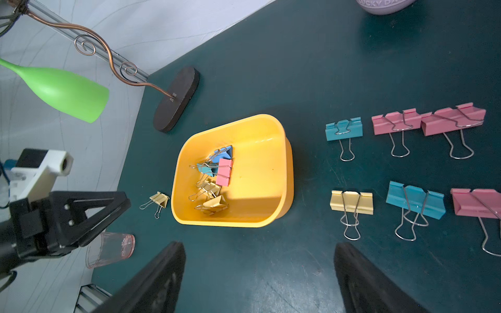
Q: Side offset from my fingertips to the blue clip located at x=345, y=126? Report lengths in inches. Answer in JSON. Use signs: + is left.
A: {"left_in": -5}
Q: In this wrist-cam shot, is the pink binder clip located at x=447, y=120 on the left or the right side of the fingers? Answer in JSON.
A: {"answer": "right"}
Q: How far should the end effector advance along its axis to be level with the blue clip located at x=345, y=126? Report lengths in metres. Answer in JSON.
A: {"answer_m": 0.20}
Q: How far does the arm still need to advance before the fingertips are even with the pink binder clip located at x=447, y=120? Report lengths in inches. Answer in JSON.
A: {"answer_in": 6}
